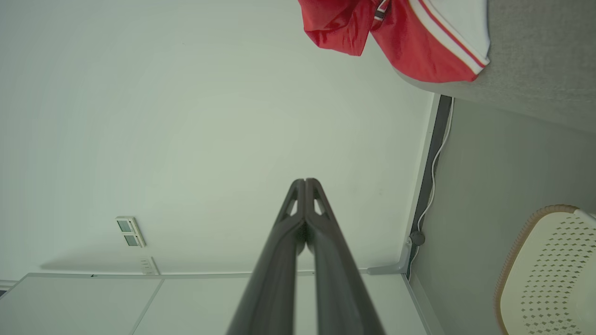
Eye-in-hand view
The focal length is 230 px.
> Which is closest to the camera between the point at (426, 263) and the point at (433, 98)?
point at (433, 98)
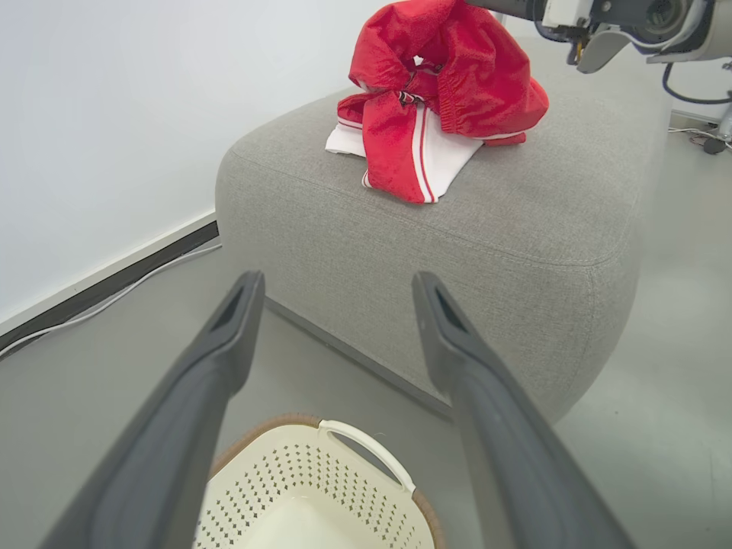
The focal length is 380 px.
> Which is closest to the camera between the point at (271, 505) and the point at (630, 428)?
point at (271, 505)
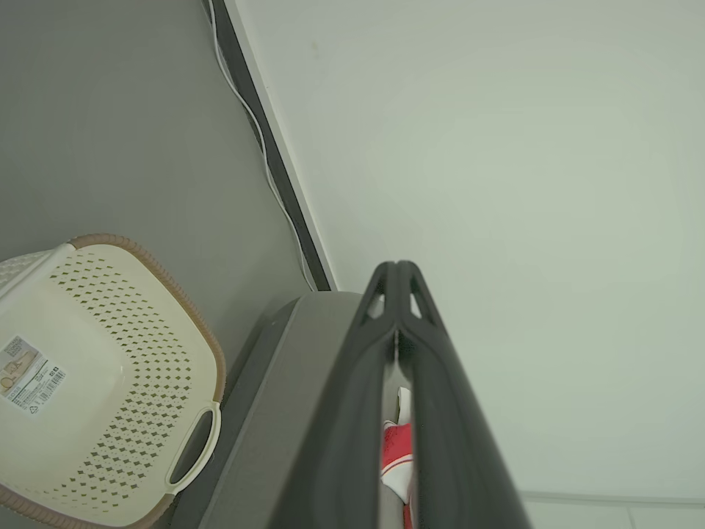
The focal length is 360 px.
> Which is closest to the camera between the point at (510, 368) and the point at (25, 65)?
point at (25, 65)
